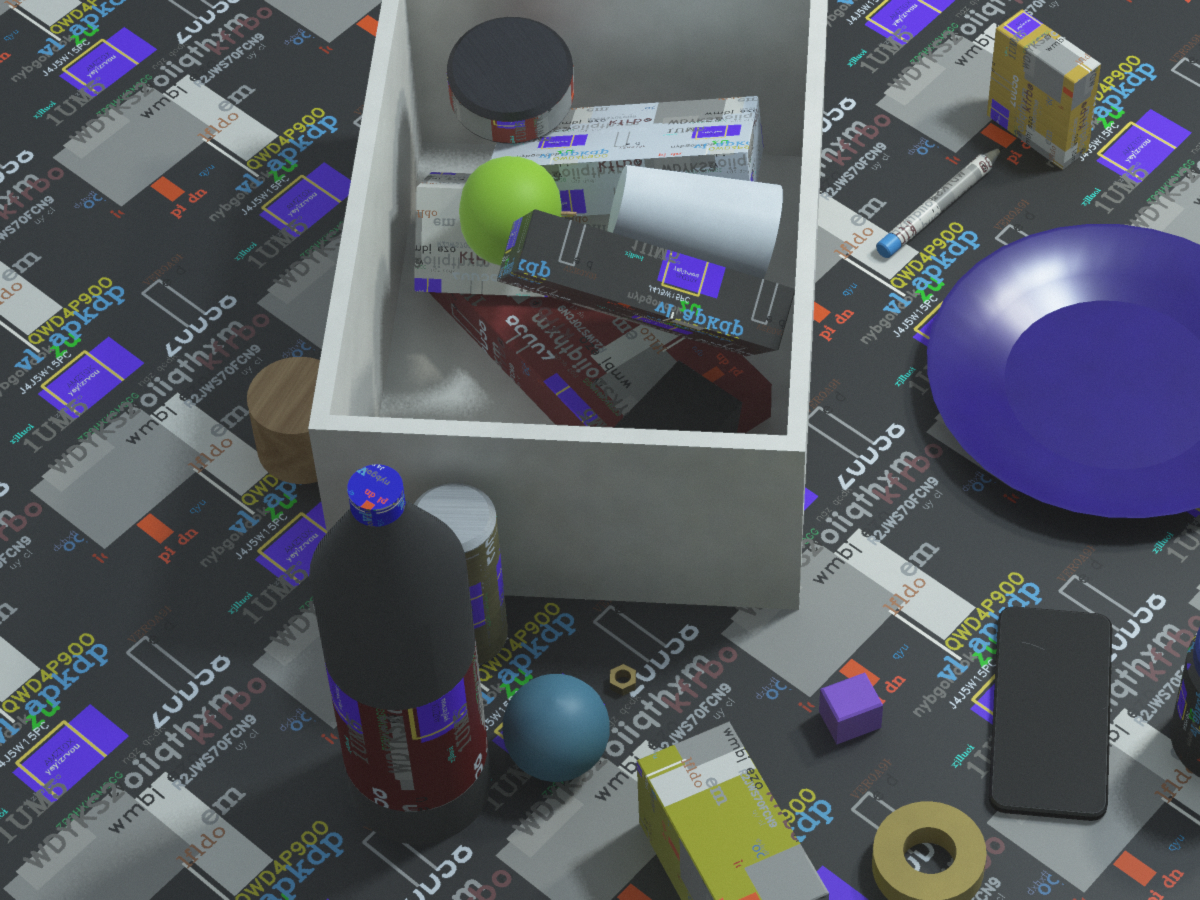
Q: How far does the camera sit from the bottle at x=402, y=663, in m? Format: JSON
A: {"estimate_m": 1.7}
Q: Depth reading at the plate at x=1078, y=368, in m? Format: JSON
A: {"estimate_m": 2.0}
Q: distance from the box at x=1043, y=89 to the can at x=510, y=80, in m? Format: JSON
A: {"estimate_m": 0.4}
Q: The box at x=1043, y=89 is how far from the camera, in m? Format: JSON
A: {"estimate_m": 2.1}
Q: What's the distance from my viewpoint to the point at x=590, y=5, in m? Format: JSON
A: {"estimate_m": 2.1}
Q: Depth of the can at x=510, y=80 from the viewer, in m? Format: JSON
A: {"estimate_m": 2.0}
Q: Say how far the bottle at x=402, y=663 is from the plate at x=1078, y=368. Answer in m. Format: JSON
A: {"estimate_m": 0.6}
